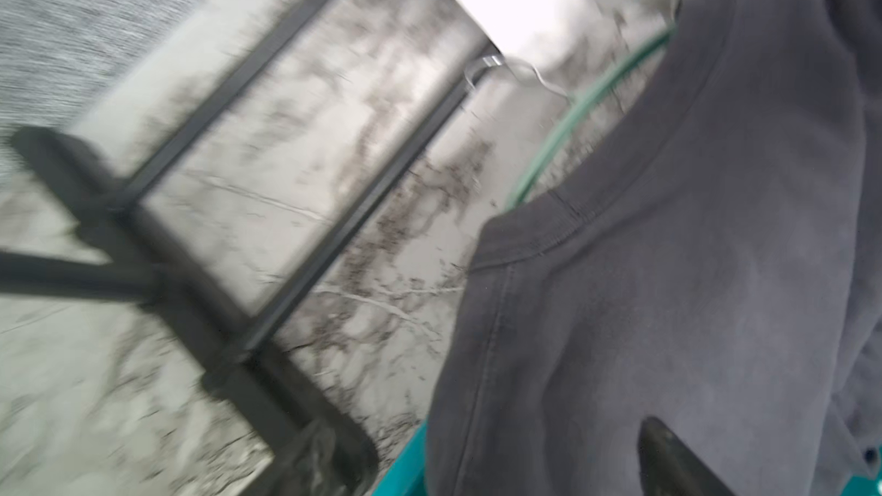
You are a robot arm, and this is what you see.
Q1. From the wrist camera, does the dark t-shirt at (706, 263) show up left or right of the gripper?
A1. right

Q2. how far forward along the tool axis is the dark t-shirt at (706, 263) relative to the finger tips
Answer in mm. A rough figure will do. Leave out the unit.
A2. 62

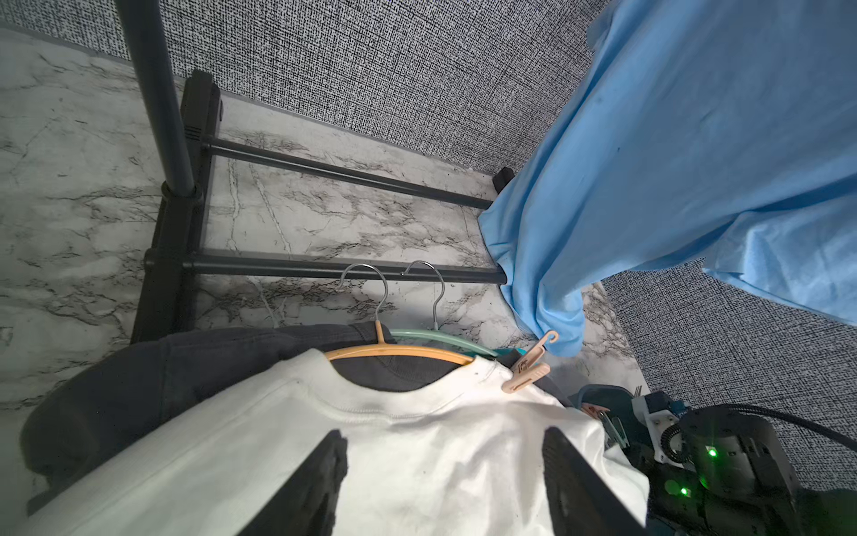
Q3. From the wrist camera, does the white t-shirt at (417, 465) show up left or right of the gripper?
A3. left

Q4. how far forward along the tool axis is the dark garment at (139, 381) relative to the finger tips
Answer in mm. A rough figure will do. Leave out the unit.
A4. 63

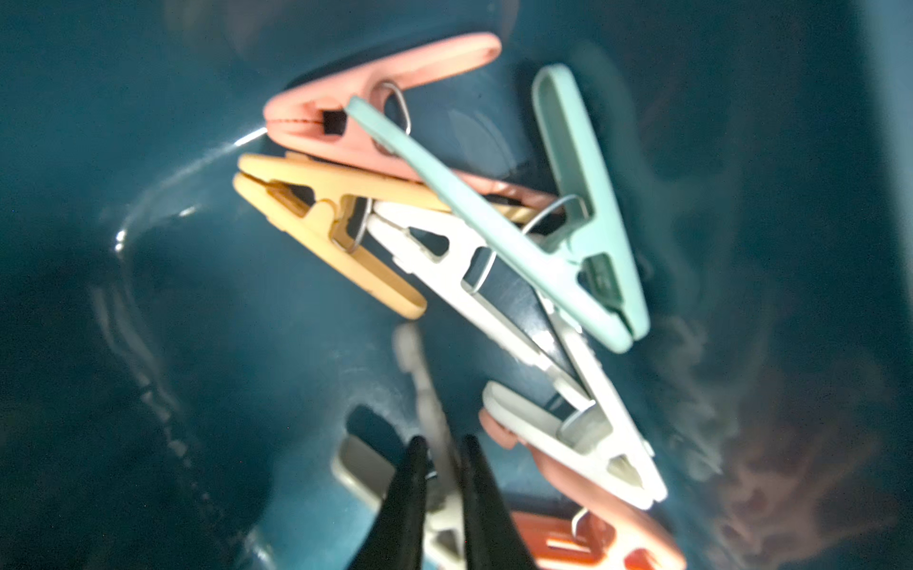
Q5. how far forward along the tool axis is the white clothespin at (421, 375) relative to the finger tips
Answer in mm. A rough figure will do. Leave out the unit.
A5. 14

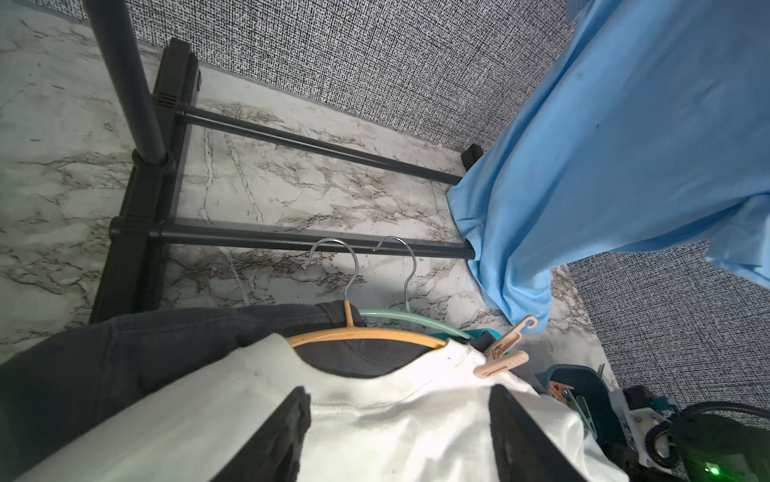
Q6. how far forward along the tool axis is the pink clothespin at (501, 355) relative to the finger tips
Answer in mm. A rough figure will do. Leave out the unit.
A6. 126

